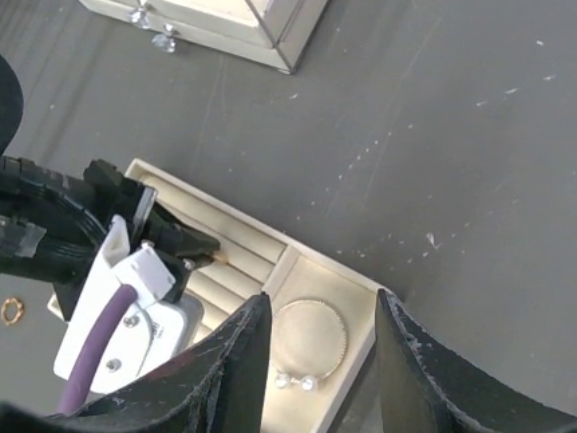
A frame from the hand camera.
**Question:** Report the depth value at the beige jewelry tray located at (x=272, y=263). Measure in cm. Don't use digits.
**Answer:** thirty-seven centimetres

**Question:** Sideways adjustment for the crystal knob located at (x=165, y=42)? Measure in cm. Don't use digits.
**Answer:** left: fourteen centimetres

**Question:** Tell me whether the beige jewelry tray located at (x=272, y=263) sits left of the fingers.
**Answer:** yes

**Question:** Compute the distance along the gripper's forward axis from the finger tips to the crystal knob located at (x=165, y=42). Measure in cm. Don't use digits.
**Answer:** thirty-two centimetres

